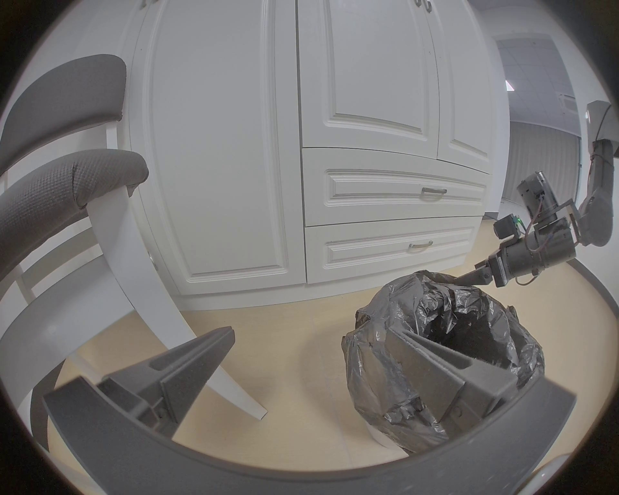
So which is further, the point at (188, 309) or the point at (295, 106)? point at (188, 309)
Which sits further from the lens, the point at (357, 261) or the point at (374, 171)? point at (357, 261)
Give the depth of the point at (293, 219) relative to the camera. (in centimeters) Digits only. 39.4
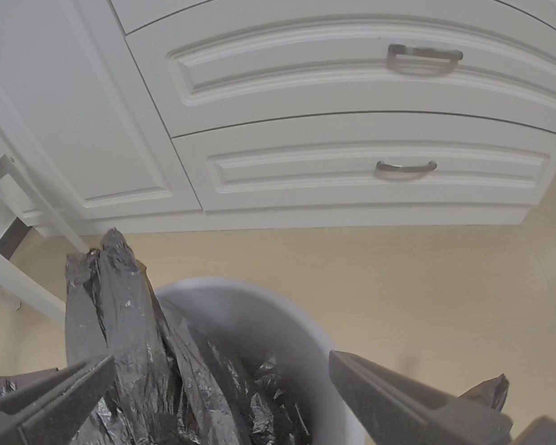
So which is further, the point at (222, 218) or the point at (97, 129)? point at (222, 218)
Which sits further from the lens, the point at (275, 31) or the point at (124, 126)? point at (124, 126)
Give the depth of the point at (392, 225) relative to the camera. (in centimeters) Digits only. 51.9
